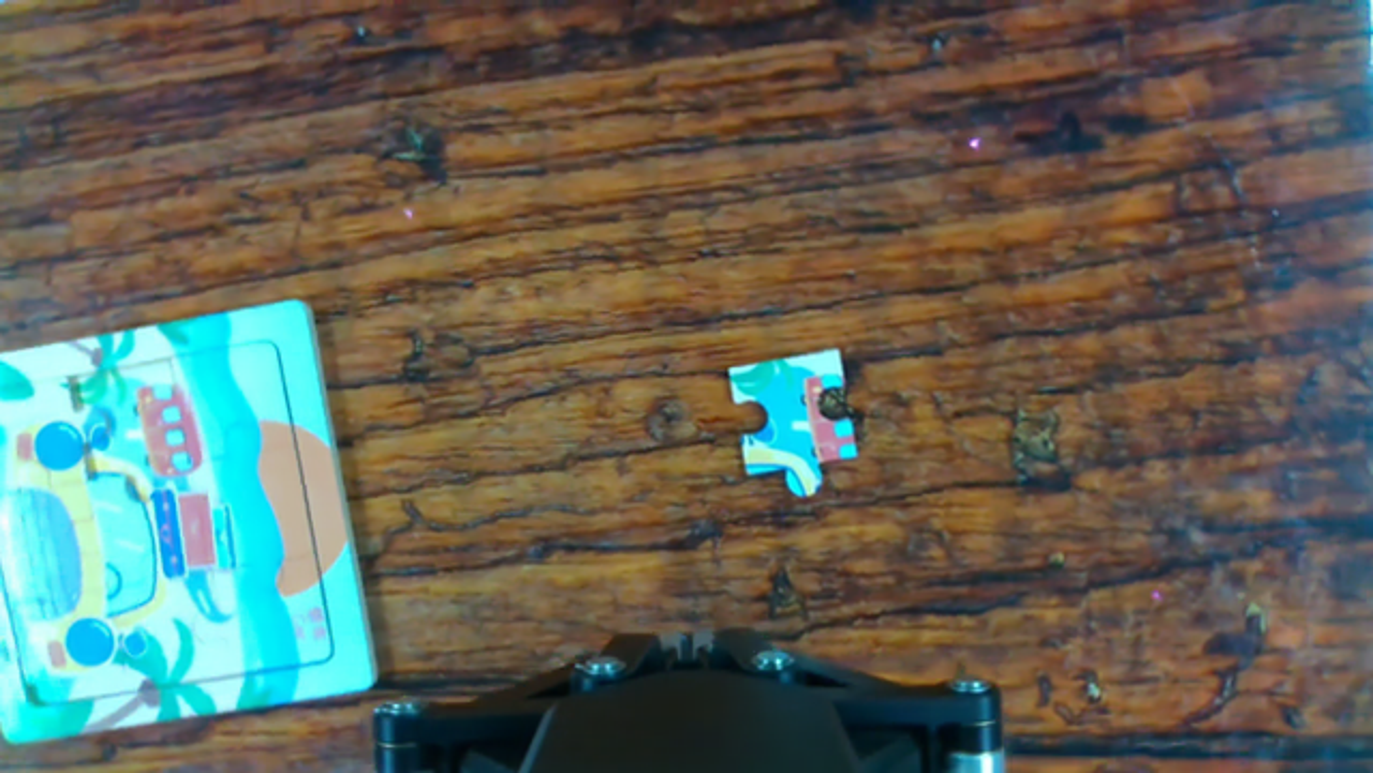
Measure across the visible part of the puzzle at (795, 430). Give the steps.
Physical size ≈ 5.1 cm
Edge pixels: (783, 360), (807, 495)
Size in the image = √((807 - 783)² + (495 - 360)²) = 137 px
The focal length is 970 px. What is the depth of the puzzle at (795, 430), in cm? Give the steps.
Distance = focal length · physical size / size in the image = 970 · 5.1 / 137 = 36.1 cm
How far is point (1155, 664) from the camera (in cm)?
35.5
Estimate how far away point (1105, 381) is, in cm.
35.2
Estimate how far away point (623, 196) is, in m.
0.358
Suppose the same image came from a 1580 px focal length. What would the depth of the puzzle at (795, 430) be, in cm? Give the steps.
Distance = focal length · physical size / size in the image = 1580 · 5.1 / 137 = 58.8 cm
